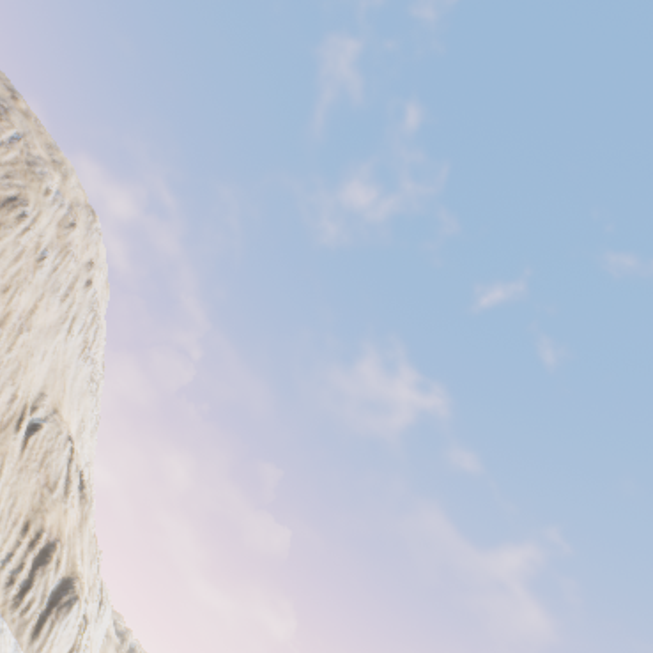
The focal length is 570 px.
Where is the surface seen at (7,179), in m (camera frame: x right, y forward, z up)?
(-31.27, 60.12, 13.64)

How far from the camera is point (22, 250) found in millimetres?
57925

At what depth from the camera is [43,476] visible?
49944mm

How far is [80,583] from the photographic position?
1823 inches

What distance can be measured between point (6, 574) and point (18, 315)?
2454 centimetres

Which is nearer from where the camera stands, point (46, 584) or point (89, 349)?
point (46, 584)

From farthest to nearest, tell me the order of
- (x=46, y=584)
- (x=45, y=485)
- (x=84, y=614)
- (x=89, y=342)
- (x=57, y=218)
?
(x=89, y=342), (x=57, y=218), (x=45, y=485), (x=84, y=614), (x=46, y=584)

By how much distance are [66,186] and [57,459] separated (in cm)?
3878

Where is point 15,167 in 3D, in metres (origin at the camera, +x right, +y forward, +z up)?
(-31.91, 62.86, 15.50)

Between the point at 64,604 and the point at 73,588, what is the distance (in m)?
1.95

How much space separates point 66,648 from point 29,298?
107ft

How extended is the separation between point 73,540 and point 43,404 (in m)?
13.5

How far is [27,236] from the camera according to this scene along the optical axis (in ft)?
193

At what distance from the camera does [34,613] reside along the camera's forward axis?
39.5m

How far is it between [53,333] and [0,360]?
1376cm

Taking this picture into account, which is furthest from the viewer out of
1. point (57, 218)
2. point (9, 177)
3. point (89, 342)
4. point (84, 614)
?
point (89, 342)

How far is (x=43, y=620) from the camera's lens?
40.2 metres

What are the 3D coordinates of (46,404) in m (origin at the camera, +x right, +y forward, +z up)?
(-27.44, 56.95, -8.19)

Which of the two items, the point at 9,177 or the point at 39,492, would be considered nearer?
the point at 39,492

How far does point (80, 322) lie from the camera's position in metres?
71.5

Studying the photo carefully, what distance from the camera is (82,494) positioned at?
56.9 meters
